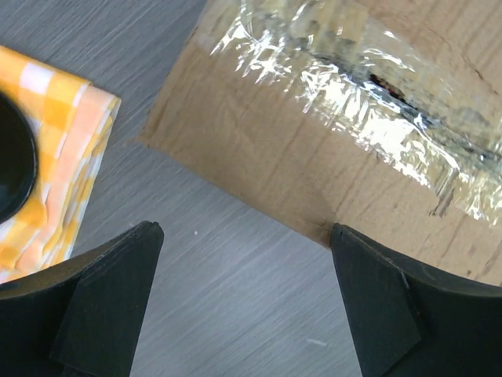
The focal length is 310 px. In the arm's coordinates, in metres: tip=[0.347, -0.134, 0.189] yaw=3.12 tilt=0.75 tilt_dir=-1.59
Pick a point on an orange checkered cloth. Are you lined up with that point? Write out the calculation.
Orange checkered cloth: at (72, 114)
Where the gripper would land if it went straight down: (247, 186)
Error right in the image ≈ -0.167 m
Error up in the image ≈ 0.072 m
Image right, in the arm's axes = (cos(yaw), sin(yaw)) = (cos(3.12), sin(3.12)) = (-1.000, 0.022)
Image up, in the arm's axes = (-sin(yaw), cos(yaw)) = (-0.022, -1.000)
Move = error right · image right + error up · image up = -0.167 · (-1.000, 0.022) + 0.072 · (-0.022, -1.000) = (0.165, -0.076) m
Target = tip + move = (0.347, -0.134) + (0.165, -0.076) = (0.512, -0.210) m
Length of the move = √(0.165² + (-0.076)²) = 0.182 m
Lined up (within 0.02 m)? 0.182 ≥ 0.02, so no
